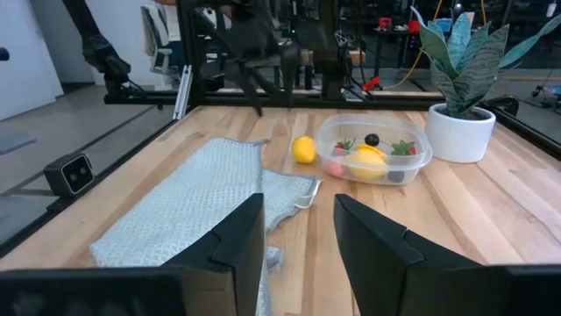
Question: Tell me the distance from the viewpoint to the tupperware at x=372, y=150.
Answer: 1.4 ft

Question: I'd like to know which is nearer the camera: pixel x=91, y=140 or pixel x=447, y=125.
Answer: pixel x=447, y=125

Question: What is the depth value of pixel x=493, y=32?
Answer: 1.2 ft

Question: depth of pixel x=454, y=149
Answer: 1.5 ft

